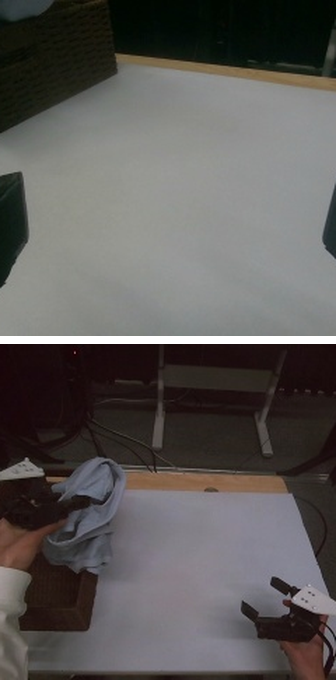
Q1. does the spot at pixel (167, 81) sit closer to the lens than the spot at pixel (236, 137) does
A. Yes B. No
A1. B.

Q2. Calculate the distance from the spot at pixel (198, 109) to the spot at pixel (315, 218).
A. 158 cm B. 80 cm C. 21 cm D. 41 cm
A2. C.

Q3. I want to know how far the spot at pixel (322, 16) is from the camera.
A. 67 cm B. 110 cm C. 294 cm D. 180 cm
A3. D.

Q4. Q: distance between the spot at pixel (184, 131) and the spot at pixel (322, 16)?
A. 187 cm B. 363 cm
A4. A.

Q5. What's the camera depth reading for the spot at pixel (198, 109)?
A. 9 cm B. 84 cm C. 19 cm D. 39 cm
A5. D.

Q6. Give me the depth of the spot at pixel (264, 37).
A. 201 cm B. 341 cm
A6. A.

Q7. Compute the depth of the spot at pixel (184, 131) in camera coordinates.
A. 35 cm B. 56 cm C. 22 cm D. 90 cm
A7. A.

Q8. Please give distance of the spot at pixel (236, 137) from the spot at pixel (264, 37).
A. 418 cm B. 195 cm
A8. B.

